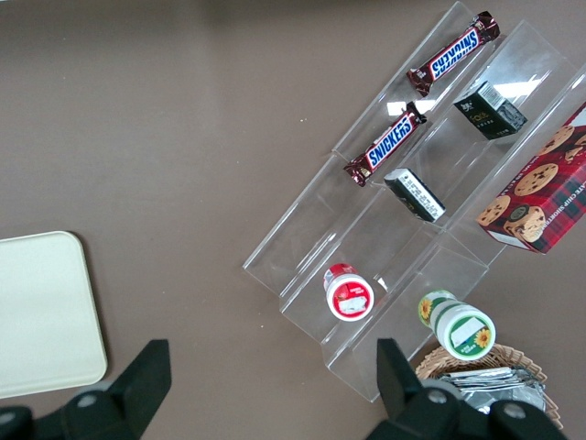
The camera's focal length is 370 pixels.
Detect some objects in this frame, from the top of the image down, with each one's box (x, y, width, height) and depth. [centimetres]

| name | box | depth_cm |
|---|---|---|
| clear plastic organizer | [244, 3, 332, 398] | 59.6 |
| small black box | [454, 82, 73, 57] | 42.9 |
| chocolate candy bar | [344, 102, 83, 85] | 49.9 |
| chocolate candy bar | [385, 169, 60, 54] | 42.1 |
| white red round container | [323, 263, 51, 59] | 39.7 |
| white bottle green label | [446, 315, 47, 43] | 36.8 |

